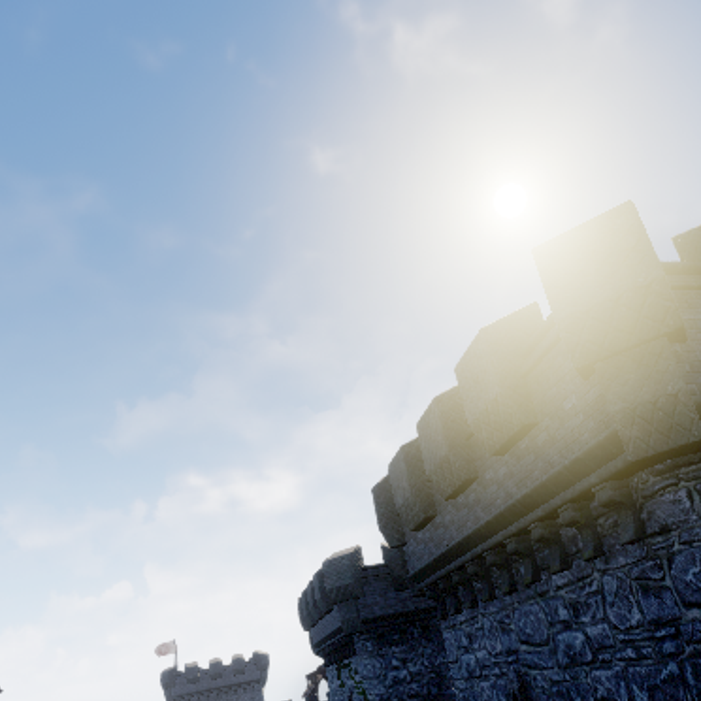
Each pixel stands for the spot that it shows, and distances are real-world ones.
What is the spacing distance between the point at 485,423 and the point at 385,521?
7.21 meters

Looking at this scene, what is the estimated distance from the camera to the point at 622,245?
7.62 m

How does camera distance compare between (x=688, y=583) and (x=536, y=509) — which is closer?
(x=688, y=583)

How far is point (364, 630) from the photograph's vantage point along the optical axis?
76.7 ft

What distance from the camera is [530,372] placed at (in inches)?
369

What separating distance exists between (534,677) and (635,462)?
18.4 ft

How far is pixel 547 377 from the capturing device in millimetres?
8952

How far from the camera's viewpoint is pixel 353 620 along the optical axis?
923 inches

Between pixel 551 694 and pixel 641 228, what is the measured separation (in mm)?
7830

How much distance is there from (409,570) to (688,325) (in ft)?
33.8

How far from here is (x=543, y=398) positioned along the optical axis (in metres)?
9.05

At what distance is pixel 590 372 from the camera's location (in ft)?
25.6

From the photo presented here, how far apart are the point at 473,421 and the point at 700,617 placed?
4647 millimetres

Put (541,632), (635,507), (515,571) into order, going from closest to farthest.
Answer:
(635,507), (541,632), (515,571)

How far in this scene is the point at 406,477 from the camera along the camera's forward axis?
13.8 metres

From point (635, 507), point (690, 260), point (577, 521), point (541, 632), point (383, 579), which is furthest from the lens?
point (383, 579)

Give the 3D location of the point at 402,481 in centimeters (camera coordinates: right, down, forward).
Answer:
(128, 322, 1412)

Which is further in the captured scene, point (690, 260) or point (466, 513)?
point (466, 513)

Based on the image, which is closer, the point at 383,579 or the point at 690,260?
the point at 690,260

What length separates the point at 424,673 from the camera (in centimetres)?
2319

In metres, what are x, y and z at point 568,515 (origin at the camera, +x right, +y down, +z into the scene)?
(3.30, 2.52, 8.61)

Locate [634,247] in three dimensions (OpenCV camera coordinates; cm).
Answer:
(354, -122, 753)

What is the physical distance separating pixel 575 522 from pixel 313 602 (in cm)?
2238
